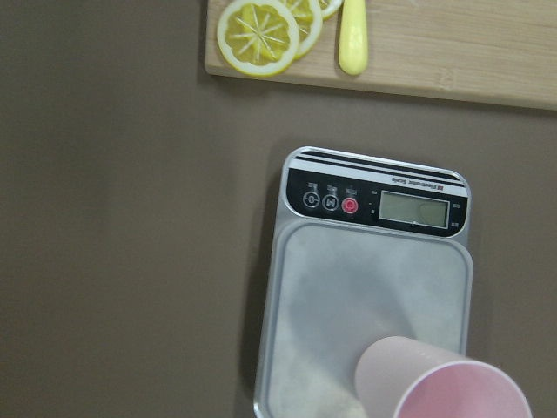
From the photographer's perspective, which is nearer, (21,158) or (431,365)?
(431,365)

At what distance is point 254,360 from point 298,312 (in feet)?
0.203

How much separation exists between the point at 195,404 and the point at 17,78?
274 mm

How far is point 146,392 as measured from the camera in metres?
0.297

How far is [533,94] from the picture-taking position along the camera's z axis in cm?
32.9

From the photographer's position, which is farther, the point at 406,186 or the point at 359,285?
the point at 406,186

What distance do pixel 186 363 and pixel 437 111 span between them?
0.926 feet

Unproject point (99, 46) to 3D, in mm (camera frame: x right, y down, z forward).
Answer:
(-135, -124, 304)

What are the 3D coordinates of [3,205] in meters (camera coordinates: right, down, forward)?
(-0.198, -0.004, 0.291)

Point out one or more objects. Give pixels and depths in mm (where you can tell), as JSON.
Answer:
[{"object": "scale", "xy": [349, 295], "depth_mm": 282}, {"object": "cup", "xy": [435, 384]}]

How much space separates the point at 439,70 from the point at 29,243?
13.25 inches

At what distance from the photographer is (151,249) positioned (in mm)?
302

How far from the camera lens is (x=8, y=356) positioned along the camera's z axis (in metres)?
0.287

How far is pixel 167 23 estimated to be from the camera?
0.311 meters

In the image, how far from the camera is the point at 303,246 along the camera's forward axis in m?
0.280

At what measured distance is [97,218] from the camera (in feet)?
0.979

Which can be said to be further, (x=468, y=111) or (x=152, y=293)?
(x=468, y=111)

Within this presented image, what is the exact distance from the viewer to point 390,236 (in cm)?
28.7
